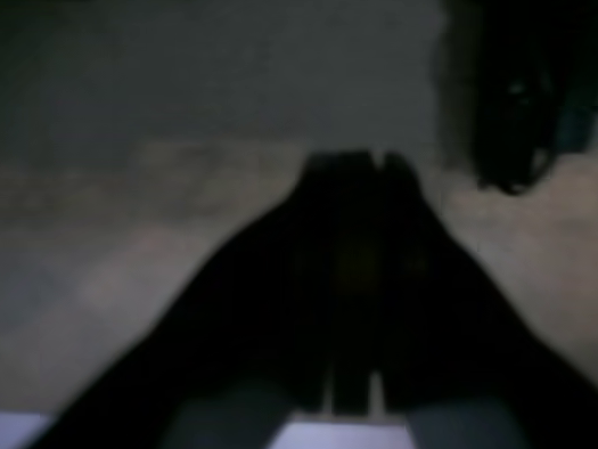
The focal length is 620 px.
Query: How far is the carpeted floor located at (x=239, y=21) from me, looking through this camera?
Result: The depth is 25.1 in.
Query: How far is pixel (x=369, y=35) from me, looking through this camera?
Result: The depth is 24.7 in.
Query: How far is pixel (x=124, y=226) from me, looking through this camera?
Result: The depth is 32.7 in.
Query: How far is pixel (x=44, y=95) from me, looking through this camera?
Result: The depth is 28.4 in.
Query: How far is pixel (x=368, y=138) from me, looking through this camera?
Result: The depth is 27.8 in.
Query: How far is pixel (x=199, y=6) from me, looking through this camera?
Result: The depth is 24.9 in.
